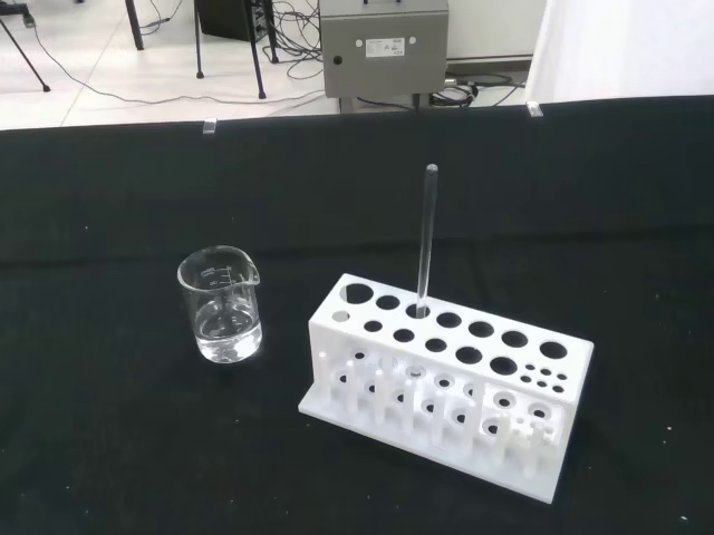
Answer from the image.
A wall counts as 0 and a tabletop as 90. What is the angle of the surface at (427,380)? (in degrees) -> 15
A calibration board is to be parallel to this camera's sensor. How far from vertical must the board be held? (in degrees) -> 40
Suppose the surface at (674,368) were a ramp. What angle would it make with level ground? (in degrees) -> 0
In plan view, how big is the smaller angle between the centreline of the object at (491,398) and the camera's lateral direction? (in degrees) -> 26
